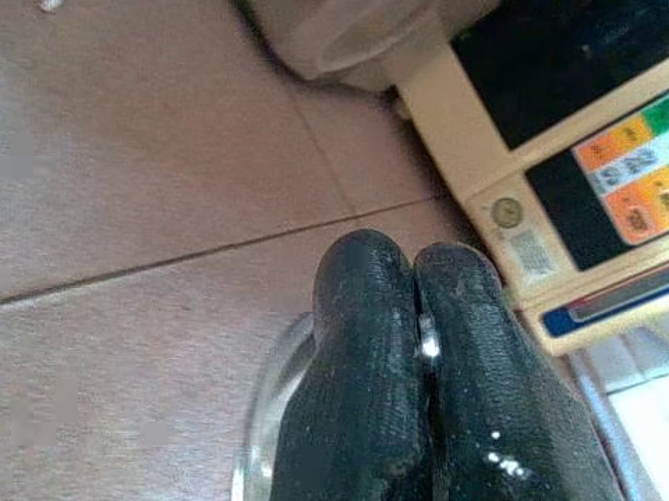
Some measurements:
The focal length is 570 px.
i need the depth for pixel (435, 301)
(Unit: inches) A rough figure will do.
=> About 3 in.
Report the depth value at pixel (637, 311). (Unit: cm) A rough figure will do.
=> About 32 cm.
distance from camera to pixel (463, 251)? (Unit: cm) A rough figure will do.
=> About 9 cm.
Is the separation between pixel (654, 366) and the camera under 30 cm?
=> No.
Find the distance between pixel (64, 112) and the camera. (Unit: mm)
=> About 187 mm.
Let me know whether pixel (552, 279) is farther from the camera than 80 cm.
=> No.
